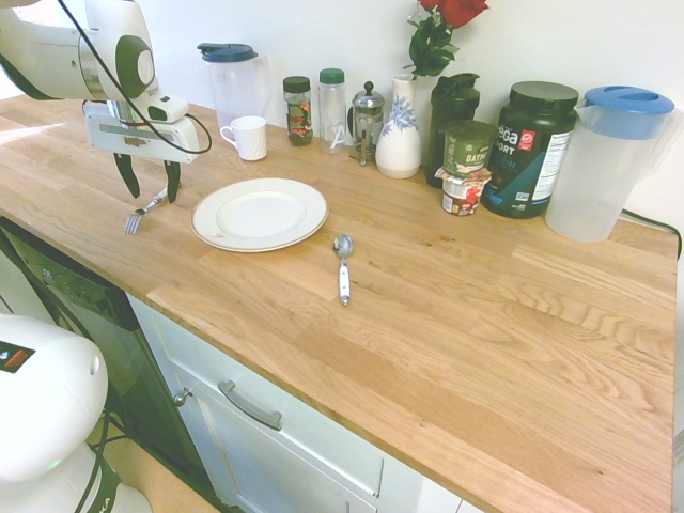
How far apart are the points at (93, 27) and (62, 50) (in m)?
0.06
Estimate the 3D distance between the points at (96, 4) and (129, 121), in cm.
17.5
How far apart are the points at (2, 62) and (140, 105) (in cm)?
18.4
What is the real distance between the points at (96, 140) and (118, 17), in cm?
24.5
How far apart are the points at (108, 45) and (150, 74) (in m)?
0.08
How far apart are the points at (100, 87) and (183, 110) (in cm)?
15.3
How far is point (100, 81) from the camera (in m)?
0.59
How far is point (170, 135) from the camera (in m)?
0.74
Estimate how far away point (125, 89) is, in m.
0.60
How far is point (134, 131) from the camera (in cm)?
75.1
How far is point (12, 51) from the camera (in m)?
0.53
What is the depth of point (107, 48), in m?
0.57
